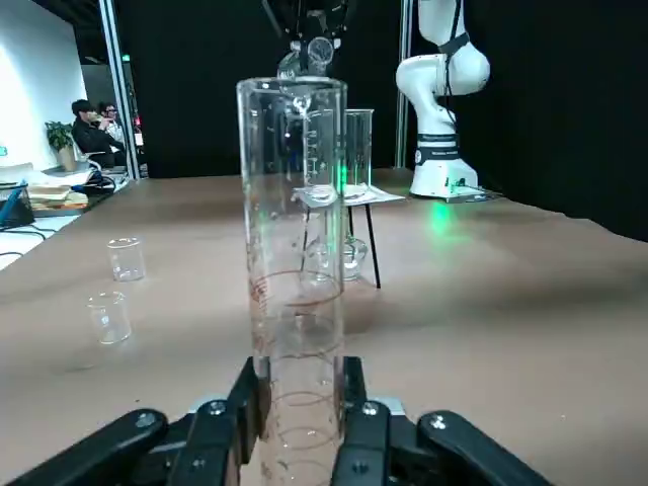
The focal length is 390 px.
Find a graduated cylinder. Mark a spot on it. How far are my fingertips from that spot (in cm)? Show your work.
Where the fingertips would meet: at (305, 376), depth: about 15.6 cm
Graduated cylinder: at (296, 253), depth: about 11.0 cm
Forward = object depth - fingertip depth = 11.0 - 15.6 = -4.6 cm
Right of the fingertips: about 0.0 cm
Down from the fingertips: about -4.9 cm
Total distance = sqrt(forward^2 + right^2 + down^2) = sqrt((-4.6)^2 + 0.0^2 + (-4.9)^2) = 6.7 cm
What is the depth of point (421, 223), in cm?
90.1
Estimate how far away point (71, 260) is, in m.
0.707
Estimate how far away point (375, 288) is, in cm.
57.5
